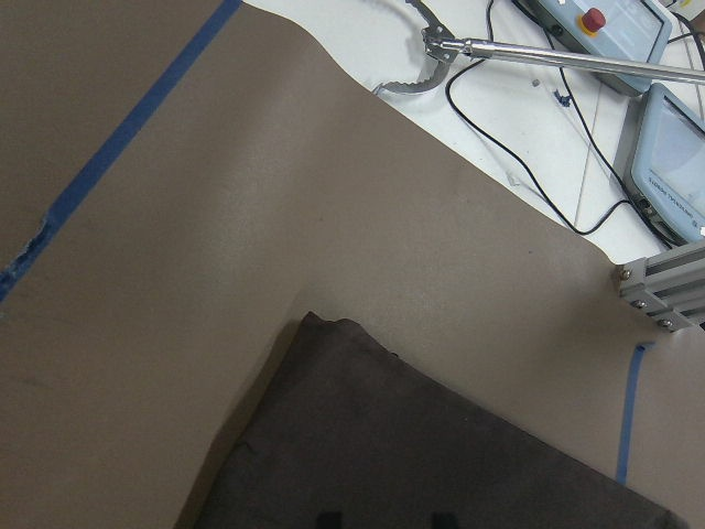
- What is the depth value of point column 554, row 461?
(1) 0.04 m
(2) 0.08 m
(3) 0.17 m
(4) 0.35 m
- 4
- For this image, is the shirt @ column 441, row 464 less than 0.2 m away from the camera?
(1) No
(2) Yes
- 1
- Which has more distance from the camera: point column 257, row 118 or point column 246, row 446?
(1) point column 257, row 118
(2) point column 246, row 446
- 1
